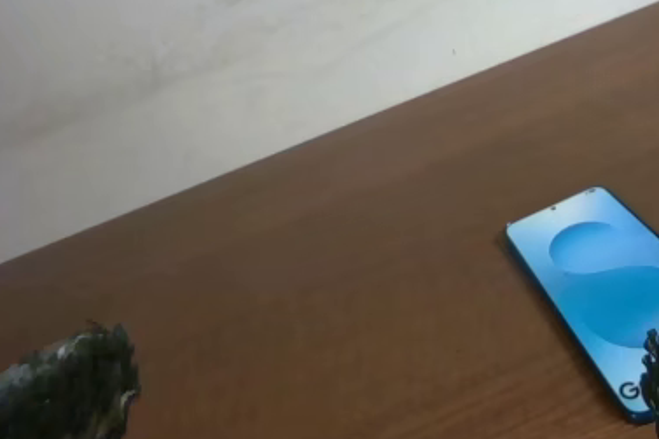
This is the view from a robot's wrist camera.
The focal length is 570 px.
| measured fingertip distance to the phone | 25 cm |
